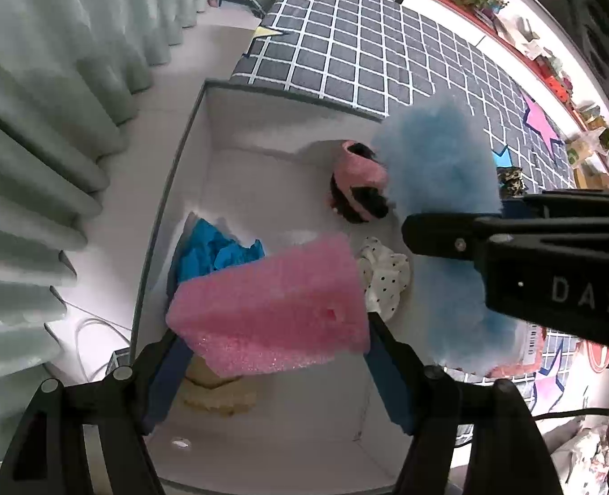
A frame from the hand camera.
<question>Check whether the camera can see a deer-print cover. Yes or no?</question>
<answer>No</answer>
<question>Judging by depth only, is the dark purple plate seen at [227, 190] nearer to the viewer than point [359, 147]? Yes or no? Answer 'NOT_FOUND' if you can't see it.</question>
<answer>NOT_FOUND</answer>
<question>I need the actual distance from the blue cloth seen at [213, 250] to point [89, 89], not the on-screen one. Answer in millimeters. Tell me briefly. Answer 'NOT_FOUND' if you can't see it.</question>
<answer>Roughly 684 millimetres.</answer>
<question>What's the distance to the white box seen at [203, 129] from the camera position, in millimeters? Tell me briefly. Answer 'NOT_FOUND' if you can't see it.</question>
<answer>Its depth is about 194 millimetres.</answer>
